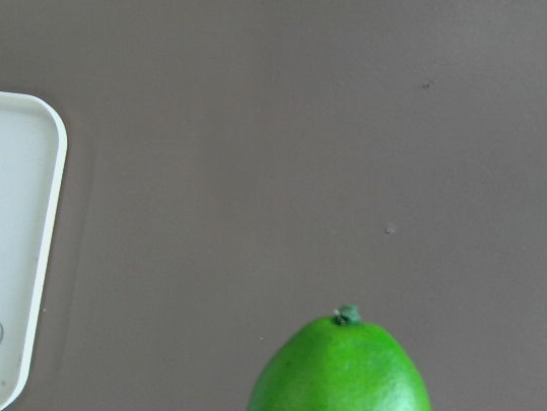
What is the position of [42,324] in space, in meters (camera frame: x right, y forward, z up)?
(-0.160, 0.333, -0.082)

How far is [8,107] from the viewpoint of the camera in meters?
0.344

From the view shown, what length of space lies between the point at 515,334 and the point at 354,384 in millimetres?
201

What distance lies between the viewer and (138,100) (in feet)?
1.073

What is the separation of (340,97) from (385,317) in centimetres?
14.1

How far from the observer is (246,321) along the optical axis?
0.304 metres

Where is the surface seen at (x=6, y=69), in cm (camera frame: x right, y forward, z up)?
(-19.6, 34.9, 10.0)

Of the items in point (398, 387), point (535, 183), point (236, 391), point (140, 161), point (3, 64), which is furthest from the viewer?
point (3, 64)

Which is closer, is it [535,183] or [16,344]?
[535,183]

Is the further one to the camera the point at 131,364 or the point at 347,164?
the point at 131,364

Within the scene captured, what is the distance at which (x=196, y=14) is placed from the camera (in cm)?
32.2

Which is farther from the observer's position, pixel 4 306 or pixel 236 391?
pixel 4 306

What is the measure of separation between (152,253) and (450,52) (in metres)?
0.232

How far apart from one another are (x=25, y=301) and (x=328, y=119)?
24.3cm

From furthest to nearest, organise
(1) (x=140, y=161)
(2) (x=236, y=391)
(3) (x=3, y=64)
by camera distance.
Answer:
(3) (x=3, y=64) > (1) (x=140, y=161) > (2) (x=236, y=391)

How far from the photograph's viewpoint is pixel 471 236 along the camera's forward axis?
0.916 ft

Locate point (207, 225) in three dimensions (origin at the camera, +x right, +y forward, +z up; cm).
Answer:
(-4.4, 31.3, -1.3)

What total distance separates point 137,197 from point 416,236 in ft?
0.610

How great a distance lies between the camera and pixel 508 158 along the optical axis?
27.7 cm

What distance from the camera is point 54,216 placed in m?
0.333

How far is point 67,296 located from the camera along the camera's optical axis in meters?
0.330

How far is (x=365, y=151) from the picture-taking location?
11.59 inches

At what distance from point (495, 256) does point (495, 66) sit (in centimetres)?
11.6
